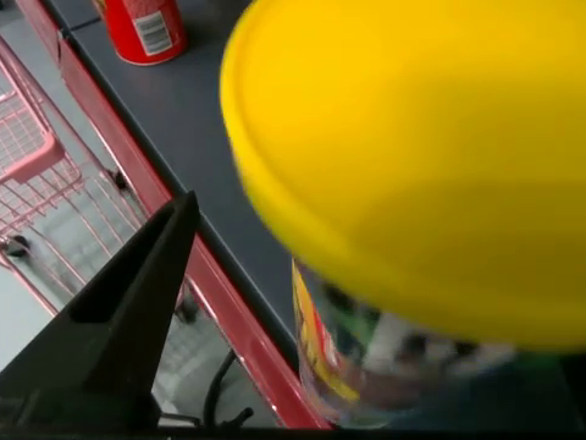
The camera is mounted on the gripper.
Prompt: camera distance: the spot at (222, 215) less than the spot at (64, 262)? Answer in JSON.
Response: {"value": true}

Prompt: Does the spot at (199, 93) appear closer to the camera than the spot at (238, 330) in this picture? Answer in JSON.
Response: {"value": false}

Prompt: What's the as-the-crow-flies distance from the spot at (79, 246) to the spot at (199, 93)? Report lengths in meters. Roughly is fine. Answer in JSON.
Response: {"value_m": 1.12}

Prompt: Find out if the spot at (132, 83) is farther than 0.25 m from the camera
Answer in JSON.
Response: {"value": true}

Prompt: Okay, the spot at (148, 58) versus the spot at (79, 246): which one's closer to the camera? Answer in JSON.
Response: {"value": "spot at (148, 58)"}

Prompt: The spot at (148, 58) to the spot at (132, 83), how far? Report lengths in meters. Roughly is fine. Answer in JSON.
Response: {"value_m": 0.03}

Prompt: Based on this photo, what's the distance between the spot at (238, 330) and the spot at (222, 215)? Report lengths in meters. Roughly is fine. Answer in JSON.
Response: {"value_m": 0.08}

